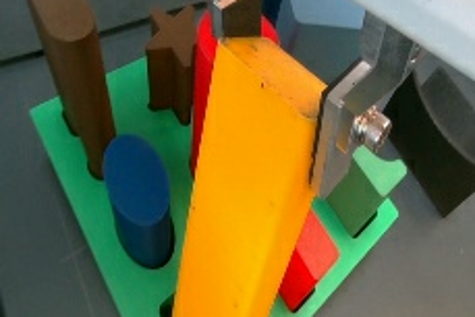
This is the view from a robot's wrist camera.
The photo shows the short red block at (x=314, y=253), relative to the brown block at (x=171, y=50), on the right.
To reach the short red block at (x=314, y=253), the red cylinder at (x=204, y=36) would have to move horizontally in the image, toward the right.
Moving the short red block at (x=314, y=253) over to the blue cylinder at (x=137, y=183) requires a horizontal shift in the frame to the left.
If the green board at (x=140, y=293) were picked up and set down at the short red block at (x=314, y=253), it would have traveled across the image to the right.
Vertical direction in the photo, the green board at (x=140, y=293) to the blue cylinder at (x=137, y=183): up.
